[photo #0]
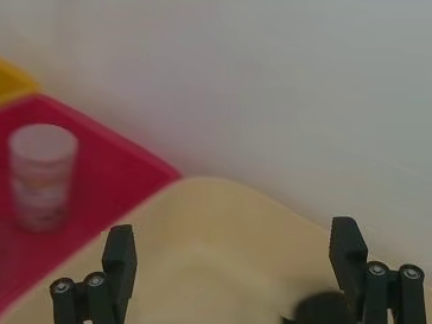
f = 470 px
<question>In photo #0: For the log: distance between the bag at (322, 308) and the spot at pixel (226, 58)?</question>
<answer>Approx. 21.4 cm</answer>
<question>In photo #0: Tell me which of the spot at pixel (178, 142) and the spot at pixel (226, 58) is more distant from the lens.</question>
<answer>The spot at pixel (178, 142)</answer>
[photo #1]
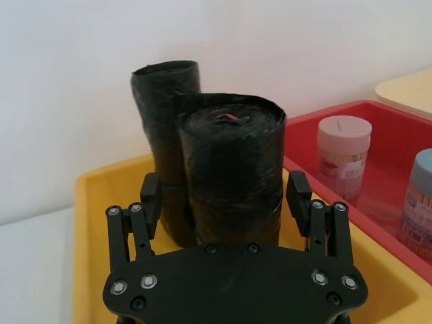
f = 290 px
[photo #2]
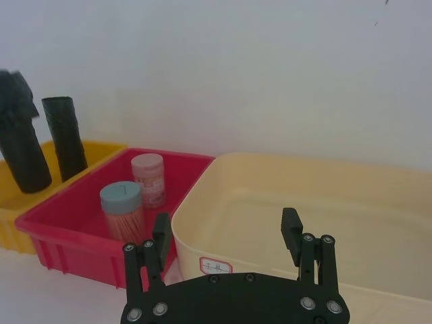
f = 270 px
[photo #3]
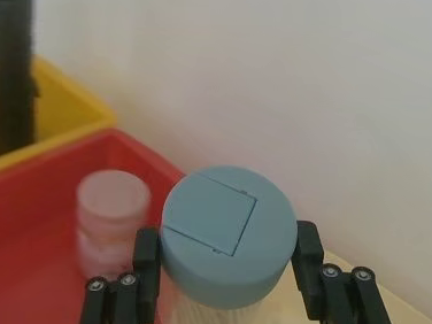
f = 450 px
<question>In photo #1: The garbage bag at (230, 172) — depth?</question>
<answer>Approx. 13.0 cm</answer>
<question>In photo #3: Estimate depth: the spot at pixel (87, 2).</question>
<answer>Approx. 46.7 cm</answer>
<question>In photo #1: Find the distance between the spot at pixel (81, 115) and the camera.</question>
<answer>Approx. 33.1 cm</answer>
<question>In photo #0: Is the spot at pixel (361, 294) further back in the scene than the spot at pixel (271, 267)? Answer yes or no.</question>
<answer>No</answer>
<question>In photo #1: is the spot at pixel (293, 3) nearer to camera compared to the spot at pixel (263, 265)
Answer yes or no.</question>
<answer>No</answer>
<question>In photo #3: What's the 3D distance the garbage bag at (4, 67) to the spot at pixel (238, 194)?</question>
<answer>Approx. 27.6 cm</answer>
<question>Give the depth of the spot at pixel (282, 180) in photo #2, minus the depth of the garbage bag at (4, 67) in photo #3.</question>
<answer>8.7 cm</answer>
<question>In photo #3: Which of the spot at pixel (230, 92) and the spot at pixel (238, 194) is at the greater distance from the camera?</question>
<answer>The spot at pixel (230, 92)</answer>
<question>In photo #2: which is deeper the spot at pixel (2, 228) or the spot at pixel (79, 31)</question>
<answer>The spot at pixel (79, 31)</answer>
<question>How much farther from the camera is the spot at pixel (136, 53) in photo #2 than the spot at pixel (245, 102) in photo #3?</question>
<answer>10.5 cm</answer>
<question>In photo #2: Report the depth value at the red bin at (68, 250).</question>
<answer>Approx. 28.9 cm</answer>
